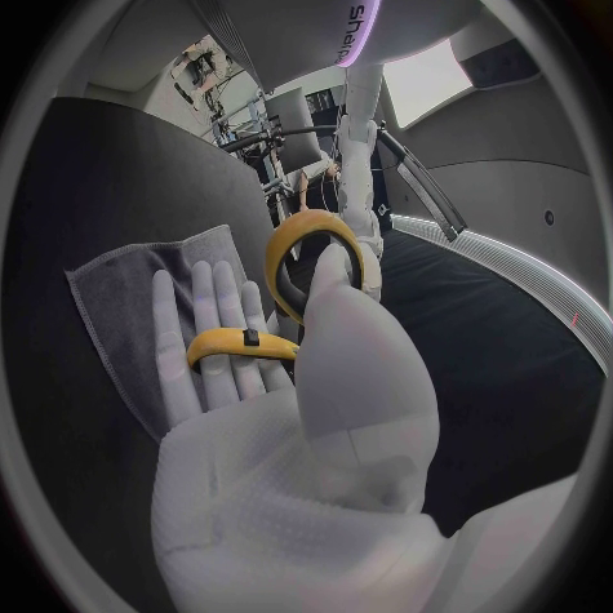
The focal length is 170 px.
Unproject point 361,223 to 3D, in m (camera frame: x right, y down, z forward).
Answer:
(0.124, -0.147, 0.358)

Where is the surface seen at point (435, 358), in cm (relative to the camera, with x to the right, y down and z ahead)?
(72.1, 23.3, 80.0)

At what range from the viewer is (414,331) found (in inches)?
38.86

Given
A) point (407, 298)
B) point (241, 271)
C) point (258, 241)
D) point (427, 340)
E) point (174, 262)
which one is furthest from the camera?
point (407, 298)

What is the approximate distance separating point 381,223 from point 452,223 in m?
1.947

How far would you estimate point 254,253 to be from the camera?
460mm

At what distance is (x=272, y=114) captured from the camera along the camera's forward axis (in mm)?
1041

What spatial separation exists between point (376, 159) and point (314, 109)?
1115 millimetres

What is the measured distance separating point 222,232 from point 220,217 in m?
0.031

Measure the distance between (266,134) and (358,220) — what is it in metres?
0.675

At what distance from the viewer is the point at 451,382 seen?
66.7 cm

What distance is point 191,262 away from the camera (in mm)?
209

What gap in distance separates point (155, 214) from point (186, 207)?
0.067 m

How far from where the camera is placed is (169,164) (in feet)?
0.588

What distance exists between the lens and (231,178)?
38.8 centimetres

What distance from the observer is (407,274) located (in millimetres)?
1421

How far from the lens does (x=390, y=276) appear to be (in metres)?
1.502

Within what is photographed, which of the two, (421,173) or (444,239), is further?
(444,239)

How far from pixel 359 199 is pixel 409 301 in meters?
1.070

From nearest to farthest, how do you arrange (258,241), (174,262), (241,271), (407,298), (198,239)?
1. (174,262)
2. (198,239)
3. (241,271)
4. (258,241)
5. (407,298)

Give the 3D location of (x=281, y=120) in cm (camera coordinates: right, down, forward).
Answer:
(-18.9, -117.4, 105.8)
